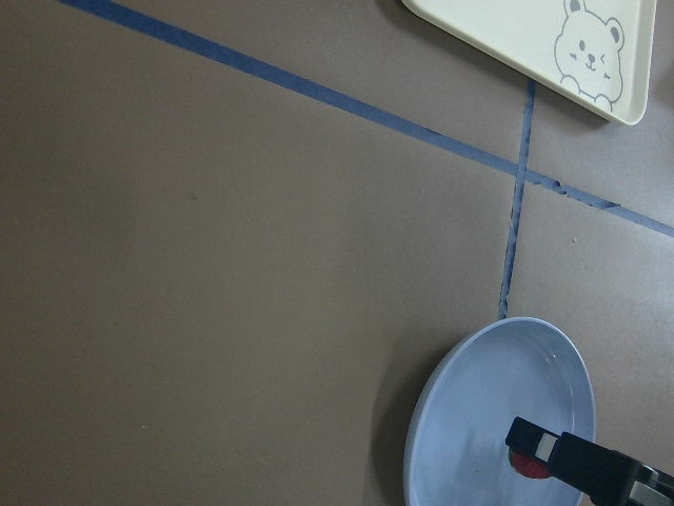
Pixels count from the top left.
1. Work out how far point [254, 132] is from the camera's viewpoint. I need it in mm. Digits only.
284
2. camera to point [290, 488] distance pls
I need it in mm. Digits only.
298
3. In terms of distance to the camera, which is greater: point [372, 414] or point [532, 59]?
point [532, 59]
